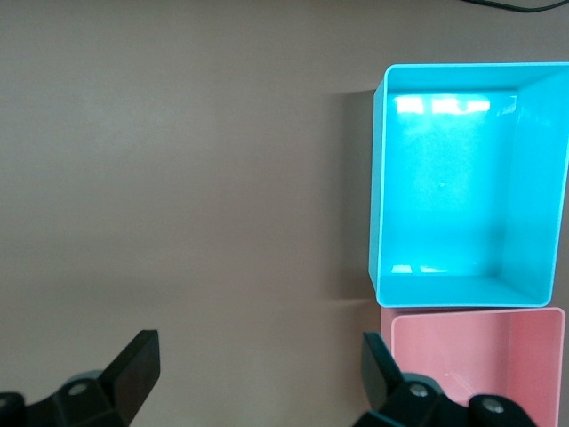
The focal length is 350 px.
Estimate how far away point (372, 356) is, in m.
0.13
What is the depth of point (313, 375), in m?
0.60
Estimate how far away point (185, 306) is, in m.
0.58
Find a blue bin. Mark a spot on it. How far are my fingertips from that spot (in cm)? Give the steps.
Where the fingertips would meet: at (264, 340), depth ~ 16.4 cm
Blue bin: at (471, 137), depth ~ 53.3 cm
Ahead = object depth - fingertip depth = 53.3 - 16.4 = 36.9 cm
Right of the fingertips ~ 29.9 cm
Down from the fingertips ~ -18.1 cm
Straight-line distance = sqrt(ahead**2 + right**2 + down**2) = sqrt(36.9**2 + 29.9**2 + (-18.1)**2) = 50.8 cm
